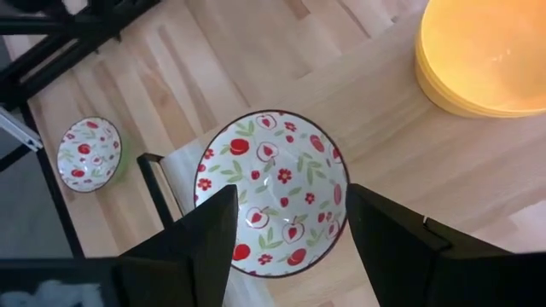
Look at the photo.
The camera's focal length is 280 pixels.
1. Is the yellow bowl located at x=482, y=43 leftward or rightward of the gripper? Reply in plain English.
Compared with the jaws, the yellow bowl located at x=482, y=43 is off to the right.
2. Which way in the onboard image, up or down, gets the tool pointing at the yellow bowl located at x=482, y=43? Reply in plain English.
To line up on the yellow bowl located at x=482, y=43, the camera view shows the gripper should go up.
3. Give the depth of the yellow bowl located at x=482, y=43 relative to the camera. Reply in plain English.
From where the picture was taken, the yellow bowl located at x=482, y=43 is about 231 mm away.
